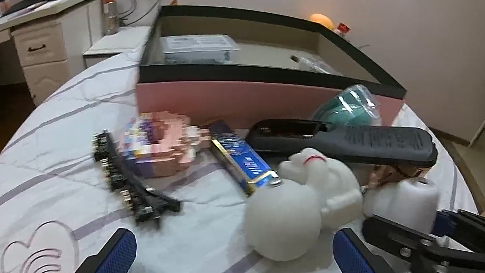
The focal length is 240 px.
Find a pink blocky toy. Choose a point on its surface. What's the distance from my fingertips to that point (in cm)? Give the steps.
Where the fingertips would meet: pixel (232, 223), depth ≈ 13.1 cm
Pink blocky toy: pixel (159, 145), depth ≈ 15.1 cm
Ahead = object depth - fingertip depth = 15.1 - 13.1 = 2.0 cm
Right of the fingertips ≈ -4.7 cm
Down from the fingertips ≈ -4.5 cm
Distance = √(ahead² + right² + down²) = √(2.0² + (-4.7)² + (-4.5)²) = 6.8 cm
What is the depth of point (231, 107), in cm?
19.0
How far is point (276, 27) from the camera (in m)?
0.358
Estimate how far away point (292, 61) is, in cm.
33.2
